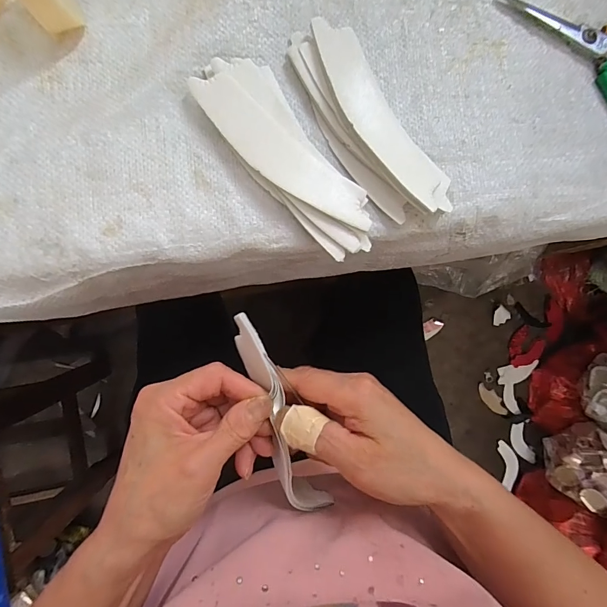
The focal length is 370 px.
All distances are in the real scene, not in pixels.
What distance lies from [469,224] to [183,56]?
24.3 centimetres

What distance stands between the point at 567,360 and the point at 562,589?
95.8 centimetres

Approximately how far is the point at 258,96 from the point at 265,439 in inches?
9.00

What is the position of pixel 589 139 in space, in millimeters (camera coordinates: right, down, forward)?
(226, -130, 292)

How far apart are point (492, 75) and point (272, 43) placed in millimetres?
172

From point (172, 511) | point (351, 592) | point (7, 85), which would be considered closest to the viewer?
point (172, 511)

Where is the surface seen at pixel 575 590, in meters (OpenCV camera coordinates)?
(0.157, 0.165, 0.213)

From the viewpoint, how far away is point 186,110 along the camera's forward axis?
268 millimetres

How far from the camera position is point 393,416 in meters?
0.209

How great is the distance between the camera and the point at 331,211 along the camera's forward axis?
25.6 cm

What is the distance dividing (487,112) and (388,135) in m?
0.090

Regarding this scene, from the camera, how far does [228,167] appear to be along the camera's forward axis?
267 millimetres

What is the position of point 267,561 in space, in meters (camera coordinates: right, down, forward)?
(-0.022, 0.153, 0.219)

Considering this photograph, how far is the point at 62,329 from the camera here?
91.3cm

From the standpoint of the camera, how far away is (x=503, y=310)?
1.000 m

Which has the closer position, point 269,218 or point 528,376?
point 269,218

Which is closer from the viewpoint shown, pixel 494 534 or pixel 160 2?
pixel 494 534

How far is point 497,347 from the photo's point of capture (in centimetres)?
100.8

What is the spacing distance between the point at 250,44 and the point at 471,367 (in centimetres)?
96.4

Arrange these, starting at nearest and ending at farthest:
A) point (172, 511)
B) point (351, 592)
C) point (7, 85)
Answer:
point (172, 511), point (351, 592), point (7, 85)

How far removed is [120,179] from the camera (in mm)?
260

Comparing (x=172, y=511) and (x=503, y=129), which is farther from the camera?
(x=503, y=129)

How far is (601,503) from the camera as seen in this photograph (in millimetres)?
819
